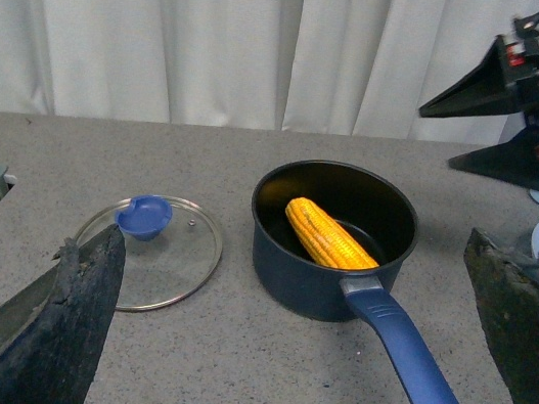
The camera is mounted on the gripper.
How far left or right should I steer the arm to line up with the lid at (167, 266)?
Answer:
left 10.4 centimeters
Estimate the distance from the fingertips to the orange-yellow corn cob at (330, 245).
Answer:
32.2 centimeters
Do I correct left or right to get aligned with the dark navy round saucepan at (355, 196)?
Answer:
right
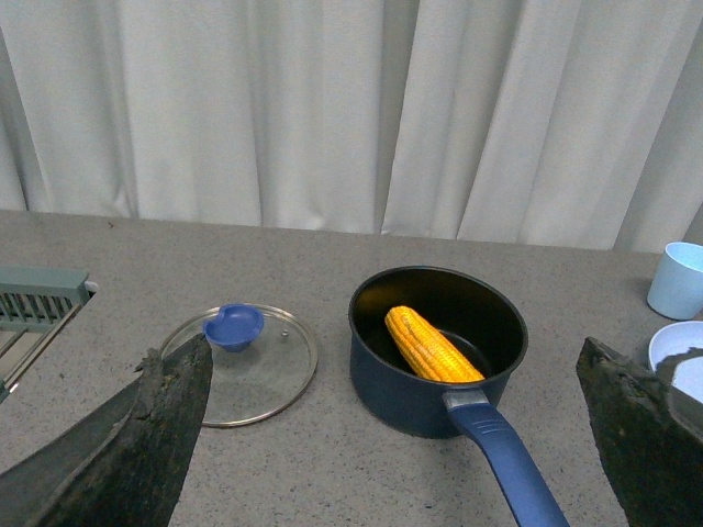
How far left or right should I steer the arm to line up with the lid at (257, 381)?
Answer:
left 10.5 centimeters
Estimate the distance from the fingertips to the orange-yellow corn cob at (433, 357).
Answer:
32.3 centimeters
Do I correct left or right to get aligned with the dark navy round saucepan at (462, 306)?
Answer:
right
